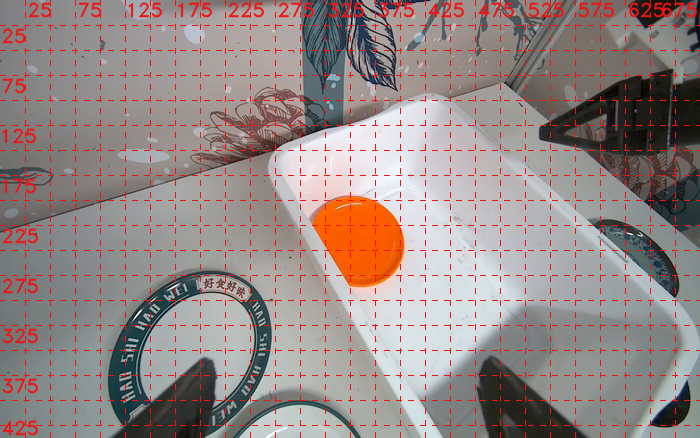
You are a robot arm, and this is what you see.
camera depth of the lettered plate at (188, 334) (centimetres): 35.1
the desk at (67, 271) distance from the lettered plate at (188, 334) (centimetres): 19.6
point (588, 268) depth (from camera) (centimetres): 34.3
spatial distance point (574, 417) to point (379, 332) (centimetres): 22.0
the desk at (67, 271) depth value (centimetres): 36.9
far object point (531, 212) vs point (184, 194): point (184, 194)
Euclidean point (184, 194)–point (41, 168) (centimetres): 17.3
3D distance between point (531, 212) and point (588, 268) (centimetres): 8.9
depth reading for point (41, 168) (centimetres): 36.6
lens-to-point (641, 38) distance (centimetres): 26.3
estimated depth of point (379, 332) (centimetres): 38.3
